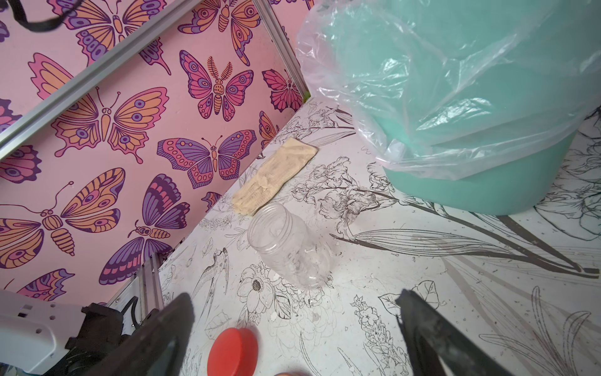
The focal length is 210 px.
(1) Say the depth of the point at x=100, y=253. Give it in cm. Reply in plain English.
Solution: Measured from the camera, the point at x=100, y=253 is 57.0 cm away.
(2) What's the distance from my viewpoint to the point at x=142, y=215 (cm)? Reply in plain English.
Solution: The camera depth at the point at x=142, y=215 is 60.3 cm.
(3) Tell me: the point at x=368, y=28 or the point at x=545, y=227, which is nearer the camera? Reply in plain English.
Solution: When the point at x=368, y=28 and the point at x=545, y=227 are compared by distance to the camera, the closer is the point at x=368, y=28.
